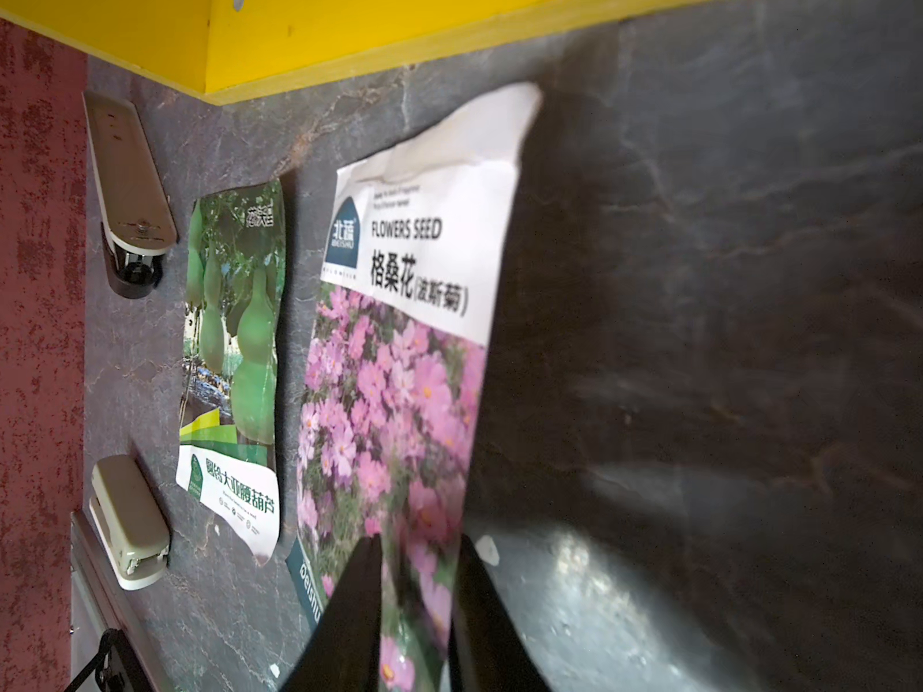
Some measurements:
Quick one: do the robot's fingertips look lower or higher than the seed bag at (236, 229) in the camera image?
lower
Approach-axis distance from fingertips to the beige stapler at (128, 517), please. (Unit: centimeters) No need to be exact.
approximately 14 centimeters
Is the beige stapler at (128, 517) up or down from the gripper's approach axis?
down
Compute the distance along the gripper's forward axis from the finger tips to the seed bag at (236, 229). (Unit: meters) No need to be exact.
approximately 0.14 meters
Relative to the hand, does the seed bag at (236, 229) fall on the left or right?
left
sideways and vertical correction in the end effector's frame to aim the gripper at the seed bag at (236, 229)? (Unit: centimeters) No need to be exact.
9 centimeters left and 4 centimeters up
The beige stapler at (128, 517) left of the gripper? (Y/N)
Y
